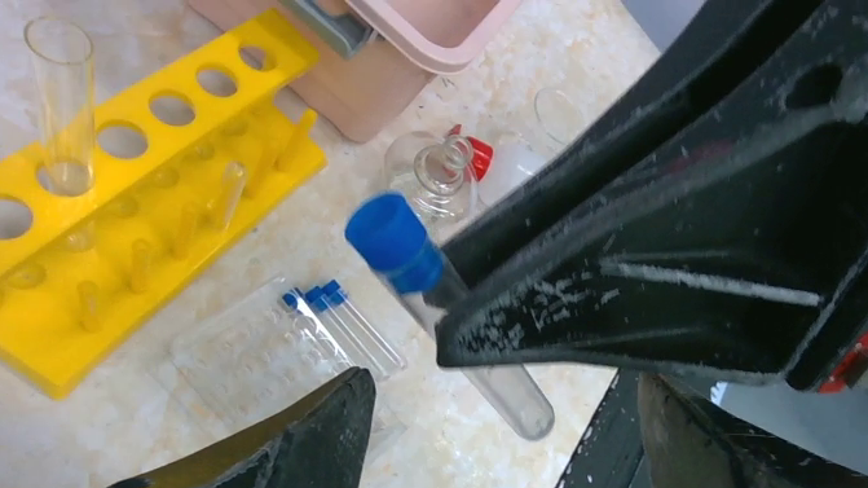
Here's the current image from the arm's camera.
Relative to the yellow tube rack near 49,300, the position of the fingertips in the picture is lower.
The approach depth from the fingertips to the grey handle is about 9.9 in.
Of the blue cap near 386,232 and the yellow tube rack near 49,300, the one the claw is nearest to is the blue cap.
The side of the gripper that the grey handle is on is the left.
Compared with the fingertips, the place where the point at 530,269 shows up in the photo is higher.
